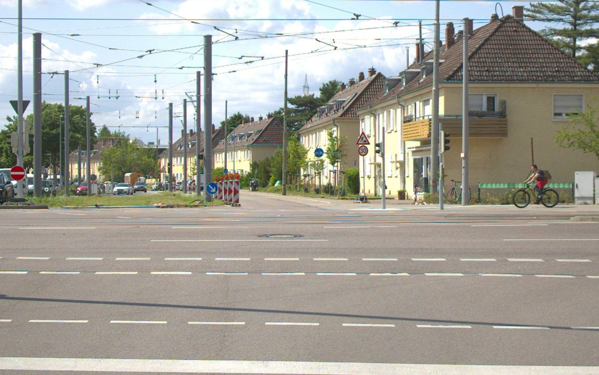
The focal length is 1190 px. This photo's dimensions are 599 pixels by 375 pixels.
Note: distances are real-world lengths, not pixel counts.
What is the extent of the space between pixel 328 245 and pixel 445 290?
550 centimetres

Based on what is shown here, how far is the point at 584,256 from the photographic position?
1781cm

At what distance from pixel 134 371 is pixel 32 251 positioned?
32.2 ft

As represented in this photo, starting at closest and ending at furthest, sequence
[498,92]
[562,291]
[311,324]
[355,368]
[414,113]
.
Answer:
[355,368] < [311,324] < [562,291] < [498,92] < [414,113]

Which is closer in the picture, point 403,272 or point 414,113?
point 403,272

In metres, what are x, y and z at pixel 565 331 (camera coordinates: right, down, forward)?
(2.48, 1.33, 11.09)

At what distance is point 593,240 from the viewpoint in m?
20.4

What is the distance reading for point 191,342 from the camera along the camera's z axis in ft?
33.0

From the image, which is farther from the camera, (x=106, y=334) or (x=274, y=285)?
(x=274, y=285)

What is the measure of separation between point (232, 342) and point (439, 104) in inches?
2258

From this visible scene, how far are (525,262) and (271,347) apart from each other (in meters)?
7.96

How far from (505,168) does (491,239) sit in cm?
4322

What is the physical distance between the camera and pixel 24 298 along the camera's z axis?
1264cm

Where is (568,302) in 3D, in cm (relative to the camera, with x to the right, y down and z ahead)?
(296, 125, 1307)

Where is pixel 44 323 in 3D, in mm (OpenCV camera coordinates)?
(-2325, 1231, 10874)

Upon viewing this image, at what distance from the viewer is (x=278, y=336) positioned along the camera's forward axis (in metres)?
10.3

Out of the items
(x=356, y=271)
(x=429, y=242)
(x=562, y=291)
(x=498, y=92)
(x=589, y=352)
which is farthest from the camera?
(x=498, y=92)

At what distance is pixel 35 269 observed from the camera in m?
15.6

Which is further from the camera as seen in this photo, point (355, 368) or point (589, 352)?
point (589, 352)

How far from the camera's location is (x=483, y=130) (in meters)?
61.9

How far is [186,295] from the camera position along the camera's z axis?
13079mm

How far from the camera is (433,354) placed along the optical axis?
31.2 ft

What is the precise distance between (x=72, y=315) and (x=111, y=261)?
16.9 ft
